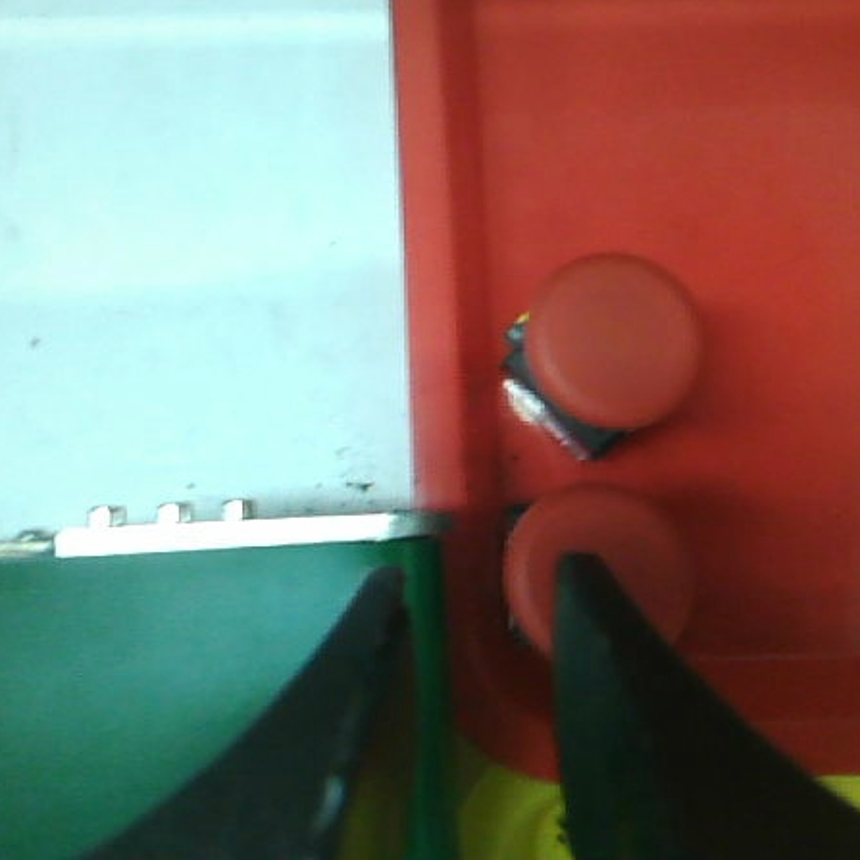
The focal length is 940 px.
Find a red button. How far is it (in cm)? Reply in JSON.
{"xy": [612, 331], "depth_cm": 19.6}
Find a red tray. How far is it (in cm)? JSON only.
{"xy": [843, 137], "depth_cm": 28.6}
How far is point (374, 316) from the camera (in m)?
0.277
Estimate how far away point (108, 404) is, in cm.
27.1
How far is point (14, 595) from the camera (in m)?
0.195
